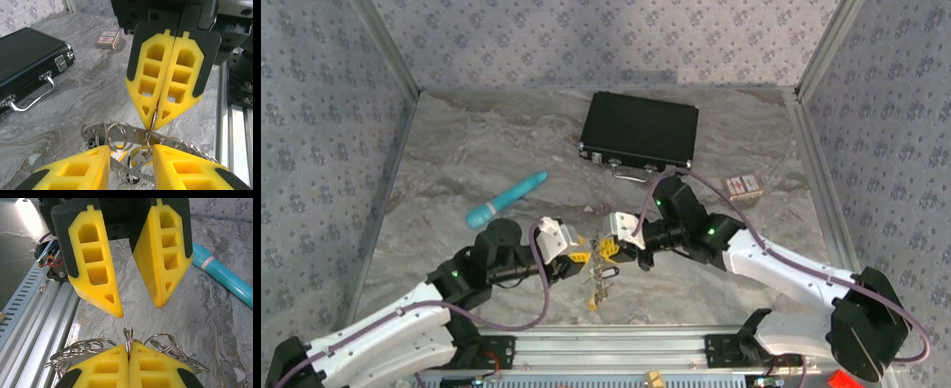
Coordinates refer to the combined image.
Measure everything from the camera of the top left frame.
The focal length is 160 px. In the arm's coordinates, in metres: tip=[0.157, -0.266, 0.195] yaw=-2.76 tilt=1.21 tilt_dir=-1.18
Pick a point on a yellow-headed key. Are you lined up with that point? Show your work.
Yellow-headed key: at (137, 152)
Going straight down, the gripper lands at: (132, 176)
Gap right in the picture ~ 0.004 m
Gap up in the picture ~ 0.011 m
Picture right, in the arm's axes = (cos(yaw), sin(yaw)) = (cos(-2.76), sin(-2.76)) = (-0.928, -0.372)
Picture up, in the arm's axes = (-sin(yaw), cos(yaw)) = (0.372, -0.928)
Move = gap right * picture right + gap up * picture up = 0.004 * (-0.928, -0.372) + 0.011 * (0.372, -0.928) = (0.000, -0.012) m
Goal = tip + move = (0.157, -0.266) + (0.000, -0.012) = (0.157, -0.278) m
Length of the move = sqrt(0.000**2 + (-0.012)**2) = 0.012 m
Lined up (within 0.02 m)? 0.012 < 0.02, so yes
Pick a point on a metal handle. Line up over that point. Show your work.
Metal handle: at (34, 101)
Going straight down, the gripper lands at: (132, 176)
Gap right in the picture ~ -0.221 m
Gap up in the picture ~ 0.190 m
Picture right, in the arm's axes = (cos(yaw), sin(yaw)) = (cos(-2.76), sin(-2.76)) = (-0.928, -0.372)
Picture up, in the arm's axes = (-sin(yaw), cos(yaw)) = (0.372, -0.928)
Move = gap right * picture right + gap up * picture up = -0.221 * (-0.928, -0.372) + 0.190 * (0.372, -0.928) = (0.276, -0.094) m
Goal = tip + move = (0.157, -0.266) + (0.276, -0.094) = (0.433, -0.360) m
Length of the move = sqrt(0.276**2 + (-0.094)**2) = 0.292 m
Lined up before moving (within 0.02 m)? 0.292 >= 0.02, so no
